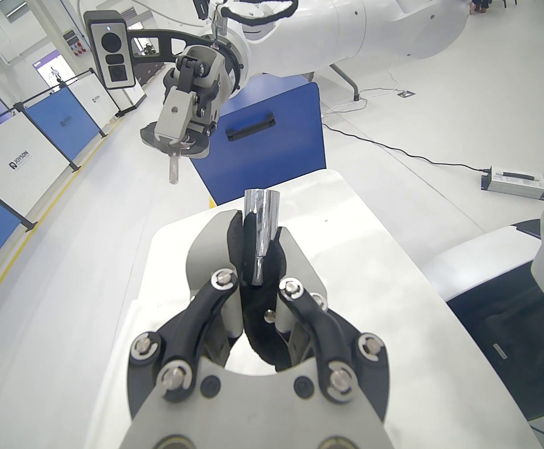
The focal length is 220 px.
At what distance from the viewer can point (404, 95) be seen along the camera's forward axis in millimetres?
2145

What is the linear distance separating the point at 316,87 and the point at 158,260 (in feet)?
2.067

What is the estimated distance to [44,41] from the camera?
3.742 meters

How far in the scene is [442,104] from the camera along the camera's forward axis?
73.39 inches

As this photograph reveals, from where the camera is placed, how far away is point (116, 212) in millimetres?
2073

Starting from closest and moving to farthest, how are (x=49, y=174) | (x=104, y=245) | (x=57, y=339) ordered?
(x=57, y=339), (x=104, y=245), (x=49, y=174)

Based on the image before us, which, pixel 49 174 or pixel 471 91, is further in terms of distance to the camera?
pixel 49 174

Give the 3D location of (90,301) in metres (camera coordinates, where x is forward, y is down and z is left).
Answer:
(1.356, 0.525, 1.231)

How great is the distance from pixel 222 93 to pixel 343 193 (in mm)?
412

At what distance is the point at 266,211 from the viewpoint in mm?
123

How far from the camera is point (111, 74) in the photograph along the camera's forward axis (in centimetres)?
21.4

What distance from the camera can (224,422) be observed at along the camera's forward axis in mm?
49

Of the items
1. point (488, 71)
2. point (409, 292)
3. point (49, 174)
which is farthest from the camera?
point (49, 174)

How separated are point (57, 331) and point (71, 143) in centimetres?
377.6

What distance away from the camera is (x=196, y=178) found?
2071 mm

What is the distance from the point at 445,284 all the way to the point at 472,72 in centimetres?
272.7

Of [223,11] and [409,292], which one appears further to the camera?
[409,292]

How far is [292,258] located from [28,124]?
15.386 feet

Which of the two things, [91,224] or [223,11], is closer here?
[223,11]

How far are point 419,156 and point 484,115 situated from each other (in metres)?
0.728

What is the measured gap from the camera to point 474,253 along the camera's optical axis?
0.645 meters

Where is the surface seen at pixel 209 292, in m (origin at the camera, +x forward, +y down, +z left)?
(0.078, 0.025, 0.023)

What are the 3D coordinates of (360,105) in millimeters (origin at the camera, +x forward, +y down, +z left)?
(2232, -1192, -891)
